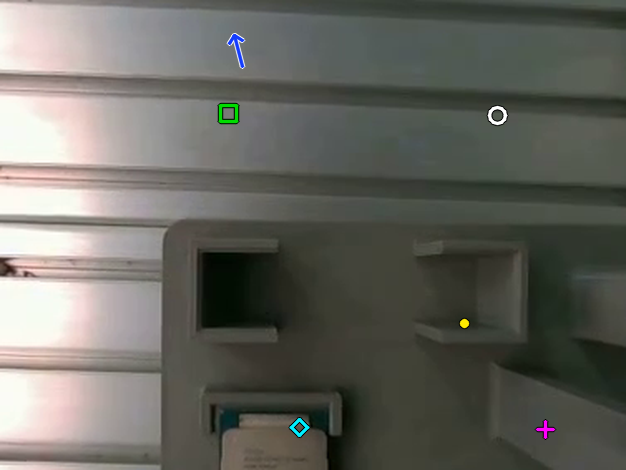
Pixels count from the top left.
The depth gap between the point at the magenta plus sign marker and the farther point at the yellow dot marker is 3.9 centimeters.
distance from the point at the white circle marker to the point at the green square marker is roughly 11.8 centimeters
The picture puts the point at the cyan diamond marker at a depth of 26.3 centimeters.
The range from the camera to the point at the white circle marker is 29.7 centimeters.
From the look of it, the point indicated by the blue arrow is 28.6 centimeters from the camera.
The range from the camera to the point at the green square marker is 28.5 centimeters.
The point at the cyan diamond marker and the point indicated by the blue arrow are 16.8 centimeters apart.
